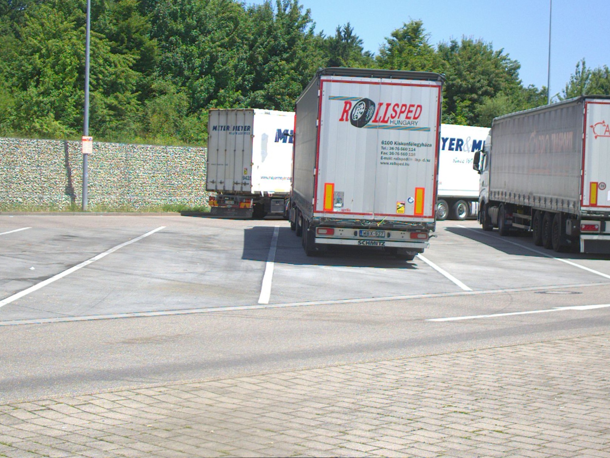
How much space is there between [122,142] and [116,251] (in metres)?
22.7

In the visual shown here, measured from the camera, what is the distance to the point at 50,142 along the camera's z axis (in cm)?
4765

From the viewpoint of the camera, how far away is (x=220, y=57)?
57546 mm

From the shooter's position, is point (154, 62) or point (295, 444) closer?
point (295, 444)

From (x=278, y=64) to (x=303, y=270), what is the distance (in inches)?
1398

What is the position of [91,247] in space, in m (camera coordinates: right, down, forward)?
(-4.68, 0.41, 28.58)

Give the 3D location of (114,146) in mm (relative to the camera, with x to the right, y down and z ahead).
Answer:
(-7252, -3100, 49551)

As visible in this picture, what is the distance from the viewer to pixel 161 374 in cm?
1096

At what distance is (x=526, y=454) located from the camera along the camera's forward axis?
7.42 m

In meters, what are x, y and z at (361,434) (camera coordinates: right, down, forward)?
(0.34, 1.23, 7.86)

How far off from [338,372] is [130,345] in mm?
3664

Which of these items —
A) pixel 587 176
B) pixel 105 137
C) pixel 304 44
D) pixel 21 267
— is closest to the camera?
pixel 21 267

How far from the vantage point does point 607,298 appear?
21.1 metres

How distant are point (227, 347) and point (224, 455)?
592 centimetres

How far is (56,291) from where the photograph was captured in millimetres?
19455

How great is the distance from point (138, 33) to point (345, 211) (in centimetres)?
3075

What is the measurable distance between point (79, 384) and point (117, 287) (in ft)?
33.6

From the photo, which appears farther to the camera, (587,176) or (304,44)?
(304,44)

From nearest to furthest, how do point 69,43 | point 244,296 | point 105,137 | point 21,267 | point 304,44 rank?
point 244,296 < point 21,267 < point 105,137 < point 69,43 < point 304,44

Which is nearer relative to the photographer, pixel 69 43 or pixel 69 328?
pixel 69 328

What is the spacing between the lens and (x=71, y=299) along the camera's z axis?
60.3 feet

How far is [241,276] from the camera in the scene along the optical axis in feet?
76.2

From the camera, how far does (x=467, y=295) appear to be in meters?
21.5
